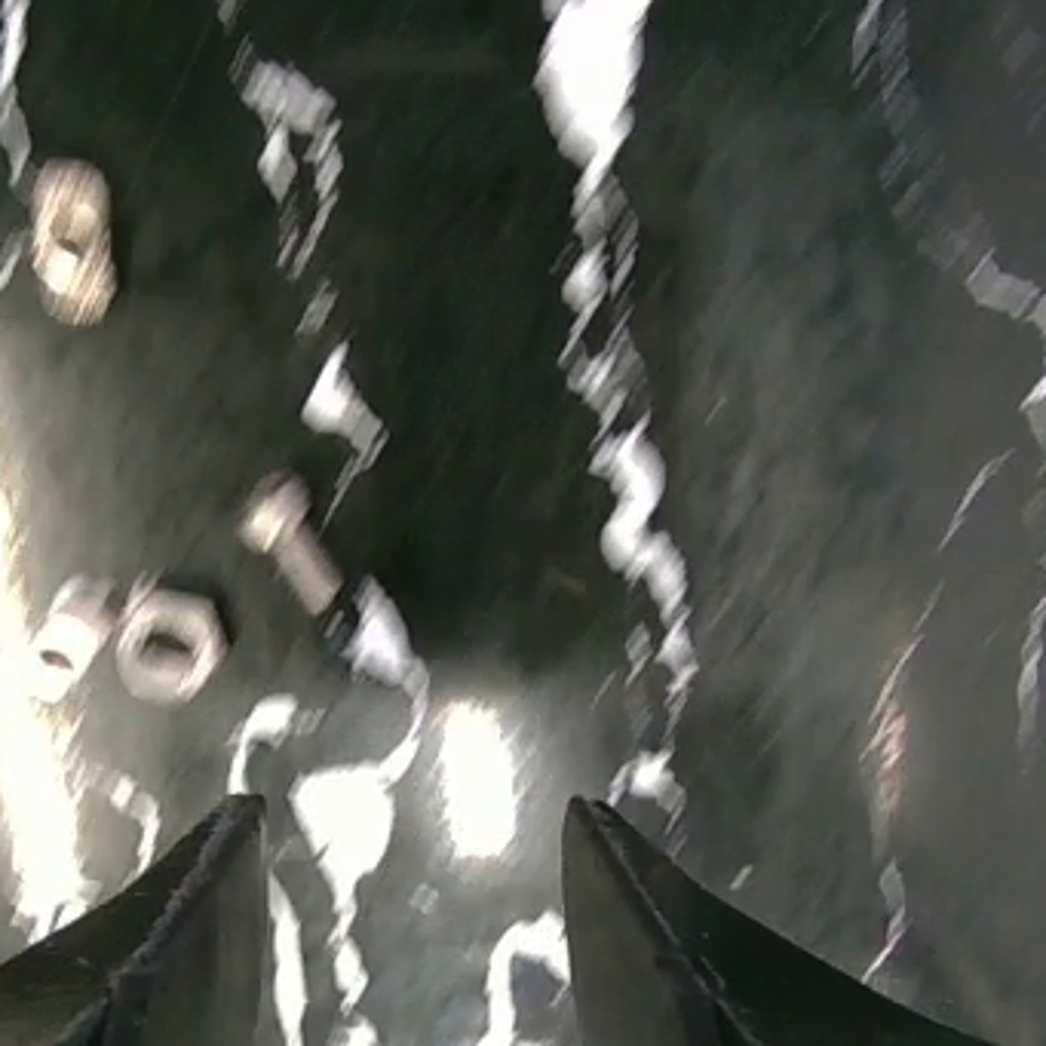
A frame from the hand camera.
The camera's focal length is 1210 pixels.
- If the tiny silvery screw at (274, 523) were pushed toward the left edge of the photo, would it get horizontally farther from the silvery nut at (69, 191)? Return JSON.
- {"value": "no"}
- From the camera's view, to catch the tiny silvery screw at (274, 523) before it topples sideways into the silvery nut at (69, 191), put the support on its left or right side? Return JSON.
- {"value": "left"}
